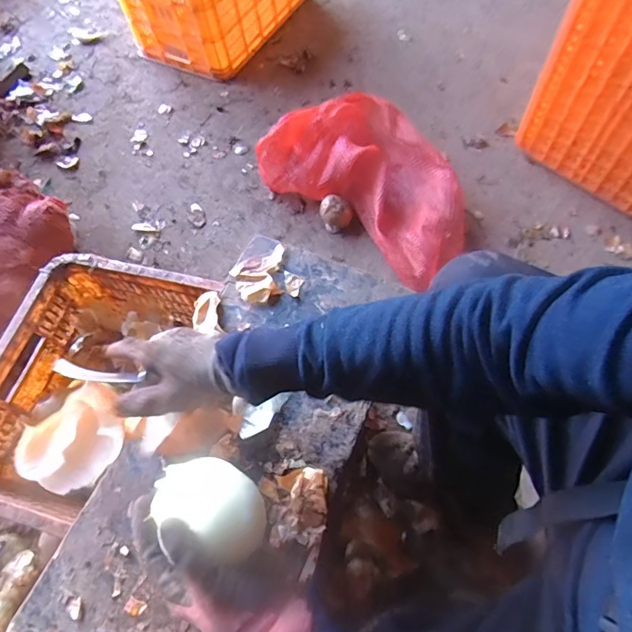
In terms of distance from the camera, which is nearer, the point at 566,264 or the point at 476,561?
the point at 476,561

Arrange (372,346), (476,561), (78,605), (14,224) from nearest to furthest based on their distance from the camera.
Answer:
1. (372,346)
2. (78,605)
3. (476,561)
4. (14,224)

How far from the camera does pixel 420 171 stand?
38.31 inches

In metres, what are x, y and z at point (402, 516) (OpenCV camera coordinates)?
(0.150, 0.349, 0.777)

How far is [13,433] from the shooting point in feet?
2.167

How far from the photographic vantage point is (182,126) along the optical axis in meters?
1.176

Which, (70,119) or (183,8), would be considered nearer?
(183,8)

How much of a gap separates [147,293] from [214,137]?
62.2cm

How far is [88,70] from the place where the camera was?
129.8 cm

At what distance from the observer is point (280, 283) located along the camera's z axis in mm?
607

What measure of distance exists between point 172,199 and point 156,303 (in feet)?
1.494

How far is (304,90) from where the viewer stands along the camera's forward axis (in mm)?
1209

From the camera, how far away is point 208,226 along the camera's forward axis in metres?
1.053

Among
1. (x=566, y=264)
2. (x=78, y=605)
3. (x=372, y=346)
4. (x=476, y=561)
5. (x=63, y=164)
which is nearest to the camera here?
(x=372, y=346)

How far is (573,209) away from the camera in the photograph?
3.399 feet

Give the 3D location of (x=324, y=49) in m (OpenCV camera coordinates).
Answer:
(0.026, -0.764, 1.280)

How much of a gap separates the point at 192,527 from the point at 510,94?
4.509 ft

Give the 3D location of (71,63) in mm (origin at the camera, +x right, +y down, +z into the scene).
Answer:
(-714, -737, 1303)

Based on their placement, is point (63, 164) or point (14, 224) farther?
point (63, 164)

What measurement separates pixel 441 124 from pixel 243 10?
1.971 ft

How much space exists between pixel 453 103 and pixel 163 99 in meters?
0.799

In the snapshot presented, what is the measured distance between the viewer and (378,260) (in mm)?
959

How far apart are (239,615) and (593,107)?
1117 mm
